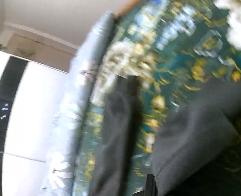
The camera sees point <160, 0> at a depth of 47 centimeters.
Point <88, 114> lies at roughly 64 centimeters from the camera.
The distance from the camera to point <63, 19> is 256 centimeters.
